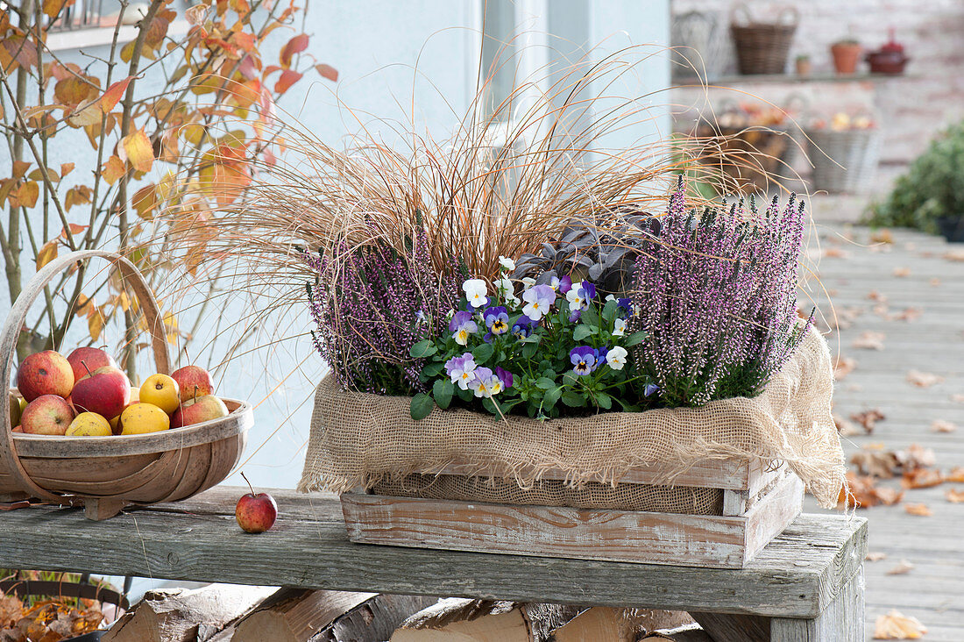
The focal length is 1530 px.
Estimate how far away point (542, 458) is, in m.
1.55
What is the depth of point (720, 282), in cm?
154.4
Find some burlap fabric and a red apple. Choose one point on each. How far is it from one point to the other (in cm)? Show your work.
Burlap fabric: at (584, 443), depth ≈ 155.8 cm
Red apple: at (102, 392), depth ≈ 170.7 cm
Offset in the image plane ≈ 52.9 cm
Depth offset = 170.7 − 155.8 = 14.9 cm
Straight-line distance = √(offset in the image plane² + depth offset²) = √(52.9² + 14.9²) = 55.0 cm
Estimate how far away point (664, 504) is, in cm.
156.0
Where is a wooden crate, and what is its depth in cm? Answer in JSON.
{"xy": [596, 526], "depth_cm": 158.2}
